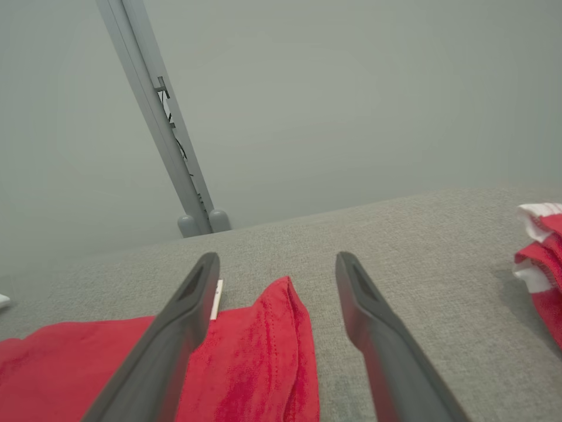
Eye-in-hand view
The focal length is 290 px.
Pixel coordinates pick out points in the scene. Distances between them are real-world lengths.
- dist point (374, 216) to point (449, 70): 37.8 cm
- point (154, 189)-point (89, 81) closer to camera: Point (89, 81)
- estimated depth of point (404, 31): 47.3 cm
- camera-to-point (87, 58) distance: 46.7 cm
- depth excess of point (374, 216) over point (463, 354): 14.1 cm
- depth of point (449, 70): 50.1 cm
